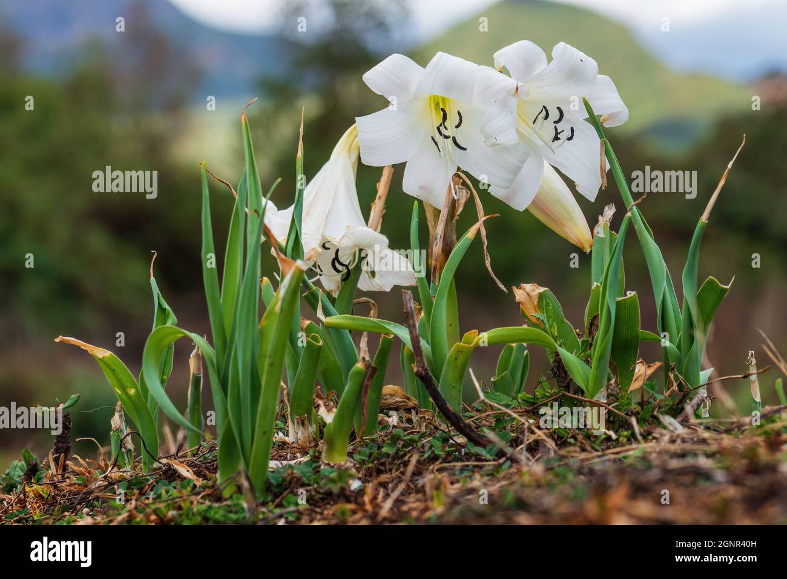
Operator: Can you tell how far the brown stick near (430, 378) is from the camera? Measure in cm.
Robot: It's roughly 77.2 centimetres from the lens.
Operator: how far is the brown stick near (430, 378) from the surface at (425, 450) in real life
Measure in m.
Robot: I get 0.071 metres.
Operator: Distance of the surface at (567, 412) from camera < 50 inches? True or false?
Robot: True.
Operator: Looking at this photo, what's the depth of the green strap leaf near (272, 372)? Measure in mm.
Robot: Roughly 739 millimetres.
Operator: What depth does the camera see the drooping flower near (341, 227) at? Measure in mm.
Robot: I'd estimate 832 millimetres.
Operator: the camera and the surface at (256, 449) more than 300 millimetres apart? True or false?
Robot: True.
